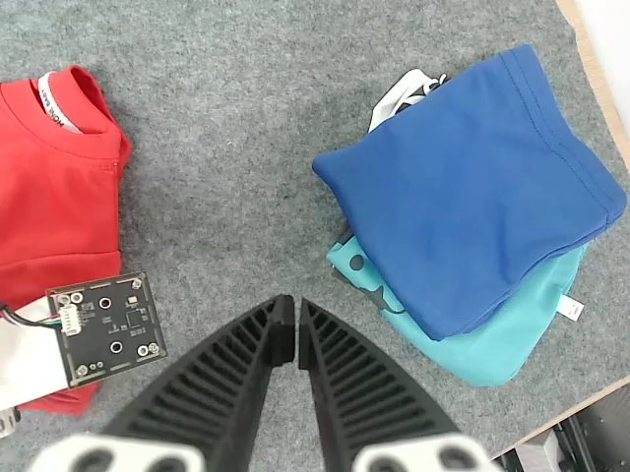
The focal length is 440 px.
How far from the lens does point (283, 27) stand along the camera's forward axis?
33.3cm

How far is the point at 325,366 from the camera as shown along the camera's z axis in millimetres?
103

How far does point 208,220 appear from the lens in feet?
0.98

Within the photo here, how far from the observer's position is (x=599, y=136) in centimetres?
39.2

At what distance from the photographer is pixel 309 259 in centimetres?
31.4

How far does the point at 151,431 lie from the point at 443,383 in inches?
11.20

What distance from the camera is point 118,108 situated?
29.5 cm

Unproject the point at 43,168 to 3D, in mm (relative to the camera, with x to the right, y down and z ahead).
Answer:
(-163, -39, 259)

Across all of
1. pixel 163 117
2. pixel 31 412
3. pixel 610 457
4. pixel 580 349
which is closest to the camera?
pixel 31 412

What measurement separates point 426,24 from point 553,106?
0.13 meters

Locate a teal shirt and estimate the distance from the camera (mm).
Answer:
(493, 345), 279 mm

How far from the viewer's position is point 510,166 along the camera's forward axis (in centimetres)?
29.0

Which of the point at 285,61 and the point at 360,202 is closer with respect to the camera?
the point at 360,202

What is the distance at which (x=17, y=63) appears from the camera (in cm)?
28.4

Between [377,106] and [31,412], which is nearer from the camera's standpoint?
[31,412]

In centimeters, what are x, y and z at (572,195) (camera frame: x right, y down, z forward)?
(15.8, -2.6, 28.4)

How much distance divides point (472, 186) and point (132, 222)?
22.1cm

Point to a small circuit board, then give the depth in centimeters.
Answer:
(102,324), 17.9 centimeters

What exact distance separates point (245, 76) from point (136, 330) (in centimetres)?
20.6

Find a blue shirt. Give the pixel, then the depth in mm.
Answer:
[472, 186], 287 mm
